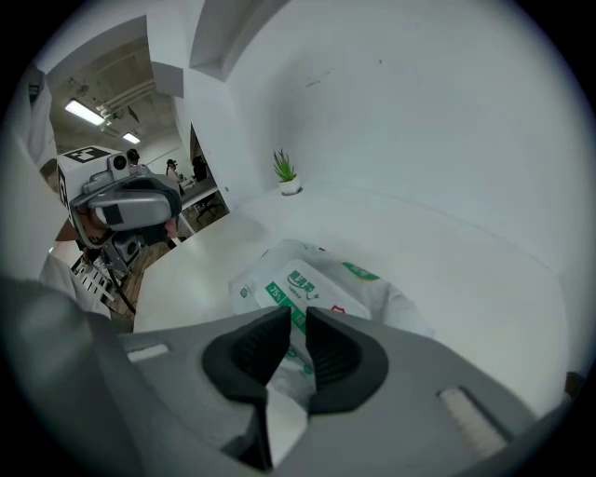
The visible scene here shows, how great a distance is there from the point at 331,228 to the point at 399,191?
7.39 inches

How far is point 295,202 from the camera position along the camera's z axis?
1.214 feet

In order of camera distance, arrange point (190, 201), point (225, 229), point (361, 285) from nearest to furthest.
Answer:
1. point (361, 285)
2. point (225, 229)
3. point (190, 201)

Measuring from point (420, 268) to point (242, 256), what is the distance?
0.959 ft

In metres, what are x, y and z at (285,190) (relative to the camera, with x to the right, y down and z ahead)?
(-0.041, -0.144, 0.411)

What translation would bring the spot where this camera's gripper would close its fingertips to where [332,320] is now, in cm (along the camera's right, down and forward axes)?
(2.9, 0.1, -2.3)

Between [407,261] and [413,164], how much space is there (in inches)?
7.86

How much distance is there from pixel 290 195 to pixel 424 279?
1.245 ft

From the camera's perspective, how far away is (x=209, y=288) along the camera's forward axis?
0.214 meters

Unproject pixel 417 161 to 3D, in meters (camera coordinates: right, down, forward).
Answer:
(0.231, -0.149, 0.206)

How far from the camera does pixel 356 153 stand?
298mm

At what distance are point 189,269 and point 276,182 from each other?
54.8cm

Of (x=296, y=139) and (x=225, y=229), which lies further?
(x=296, y=139)

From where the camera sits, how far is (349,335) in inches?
2.56

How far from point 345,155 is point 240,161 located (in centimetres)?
67.9

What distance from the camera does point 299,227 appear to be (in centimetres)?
28.4

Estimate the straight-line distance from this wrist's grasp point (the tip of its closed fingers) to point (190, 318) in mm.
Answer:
197

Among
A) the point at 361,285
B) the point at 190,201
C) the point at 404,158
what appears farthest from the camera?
the point at 190,201

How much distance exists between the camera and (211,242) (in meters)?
0.318

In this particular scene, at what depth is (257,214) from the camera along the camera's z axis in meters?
0.370

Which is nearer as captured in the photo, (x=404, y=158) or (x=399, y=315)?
(x=399, y=315)

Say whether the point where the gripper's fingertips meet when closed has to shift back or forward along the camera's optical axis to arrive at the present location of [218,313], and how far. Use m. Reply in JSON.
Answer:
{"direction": "forward", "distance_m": 0.069}

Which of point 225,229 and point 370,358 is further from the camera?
point 225,229

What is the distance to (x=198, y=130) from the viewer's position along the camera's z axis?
0.535m

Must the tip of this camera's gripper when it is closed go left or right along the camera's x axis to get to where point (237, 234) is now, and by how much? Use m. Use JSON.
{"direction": "left", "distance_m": 0.138}

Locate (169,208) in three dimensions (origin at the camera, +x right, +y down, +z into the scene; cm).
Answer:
(-11.1, -2.6, 9.4)

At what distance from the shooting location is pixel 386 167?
262 mm
